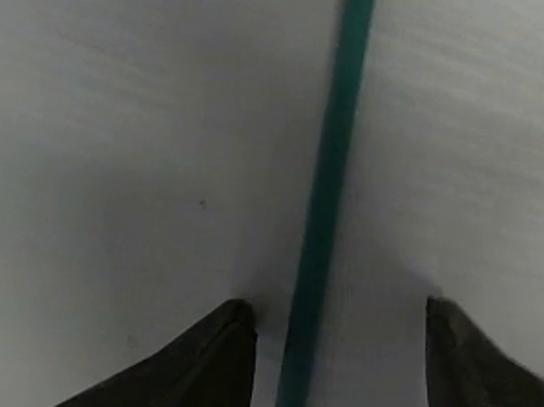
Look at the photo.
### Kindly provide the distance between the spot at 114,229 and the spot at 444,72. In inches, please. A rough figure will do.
Estimated: 3 in.

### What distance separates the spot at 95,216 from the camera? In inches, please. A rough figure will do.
Depth: 6 in.

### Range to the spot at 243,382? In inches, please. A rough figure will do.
Its depth is about 6 in.

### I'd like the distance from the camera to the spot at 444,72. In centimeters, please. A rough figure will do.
Its depth is about 13 cm.

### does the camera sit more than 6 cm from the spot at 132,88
Yes.

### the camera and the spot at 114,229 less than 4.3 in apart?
No.

